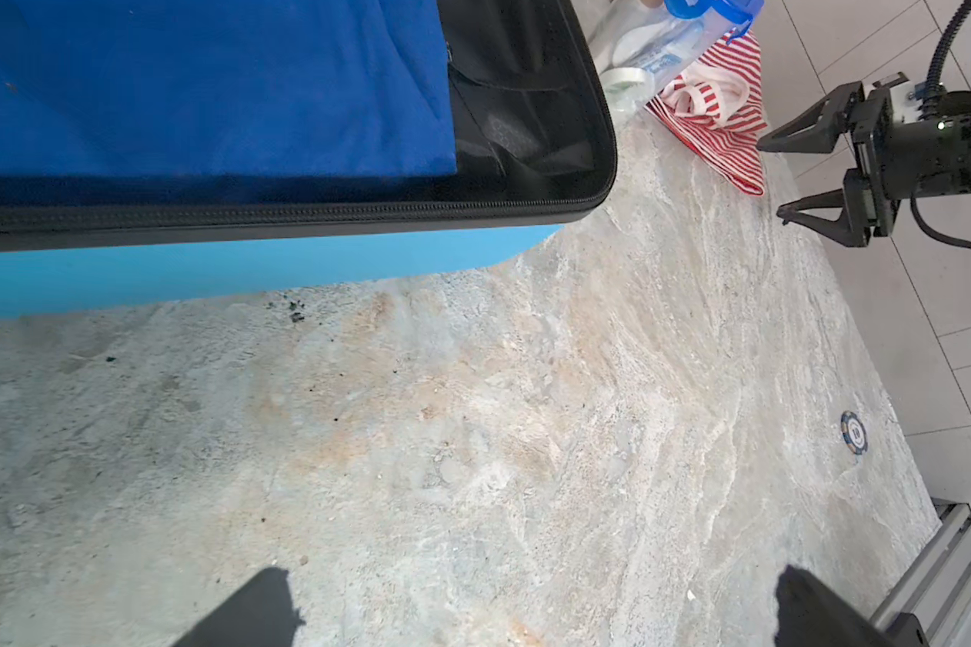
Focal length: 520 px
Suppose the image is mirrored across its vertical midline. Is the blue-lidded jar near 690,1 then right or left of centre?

Left.

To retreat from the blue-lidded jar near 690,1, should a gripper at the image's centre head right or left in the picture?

Left.

